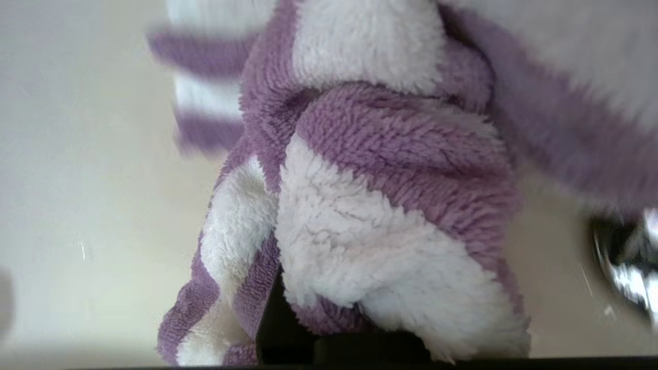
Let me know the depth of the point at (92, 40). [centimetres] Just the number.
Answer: 14.5
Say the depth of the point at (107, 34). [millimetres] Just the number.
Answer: 145
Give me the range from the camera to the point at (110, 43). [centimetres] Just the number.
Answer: 14.6
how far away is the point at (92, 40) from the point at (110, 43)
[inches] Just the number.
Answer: 0.3
